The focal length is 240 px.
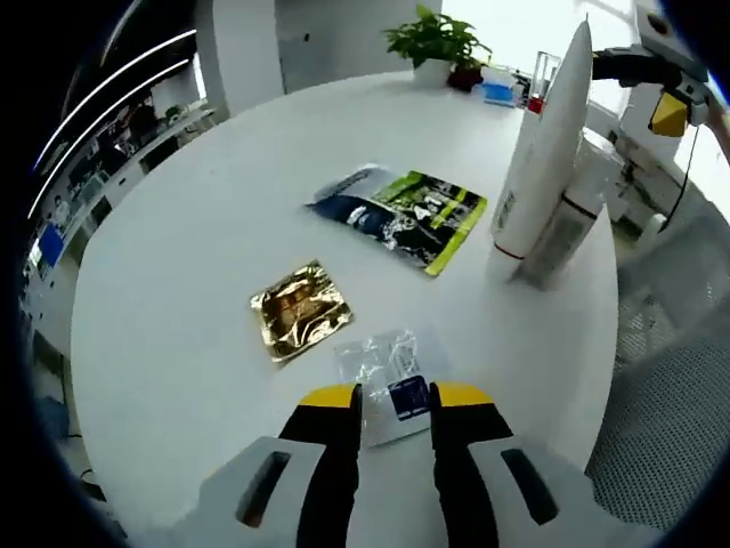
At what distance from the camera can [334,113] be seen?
440 mm

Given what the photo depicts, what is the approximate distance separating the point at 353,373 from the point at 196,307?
0.499 ft

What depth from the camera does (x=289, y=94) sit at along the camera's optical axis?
0.745 metres

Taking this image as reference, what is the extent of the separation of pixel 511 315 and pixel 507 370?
0.134 feet

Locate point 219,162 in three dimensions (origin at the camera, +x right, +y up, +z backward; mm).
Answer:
(-326, 227, -339)

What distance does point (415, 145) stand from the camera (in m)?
0.313

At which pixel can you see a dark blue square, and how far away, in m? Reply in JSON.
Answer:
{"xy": [410, 397], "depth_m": 0.126}

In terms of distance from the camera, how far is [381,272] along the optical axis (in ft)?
0.587

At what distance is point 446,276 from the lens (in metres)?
0.174

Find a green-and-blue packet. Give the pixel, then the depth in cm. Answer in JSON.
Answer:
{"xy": [398, 211], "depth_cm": 21.6}

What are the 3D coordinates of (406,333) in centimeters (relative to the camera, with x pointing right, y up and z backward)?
(1.1, -3.3, -14.8)

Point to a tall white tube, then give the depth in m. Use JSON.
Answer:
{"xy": [545, 147], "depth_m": 0.085}

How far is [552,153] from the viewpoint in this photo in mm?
84

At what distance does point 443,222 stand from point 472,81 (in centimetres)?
83.8

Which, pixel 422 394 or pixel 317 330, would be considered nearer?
pixel 422 394

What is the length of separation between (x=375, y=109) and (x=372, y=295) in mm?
492

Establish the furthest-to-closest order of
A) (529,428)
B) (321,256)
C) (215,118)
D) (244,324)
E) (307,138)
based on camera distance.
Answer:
(215,118)
(307,138)
(321,256)
(244,324)
(529,428)

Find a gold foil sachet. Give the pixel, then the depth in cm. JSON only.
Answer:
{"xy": [299, 307], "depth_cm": 16.2}

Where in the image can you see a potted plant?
[439,34]

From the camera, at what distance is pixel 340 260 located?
18.6cm

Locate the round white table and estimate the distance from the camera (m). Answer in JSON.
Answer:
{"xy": [194, 228], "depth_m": 0.224}

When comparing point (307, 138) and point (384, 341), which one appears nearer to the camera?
point (384, 341)

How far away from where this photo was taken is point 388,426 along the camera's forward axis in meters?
0.117
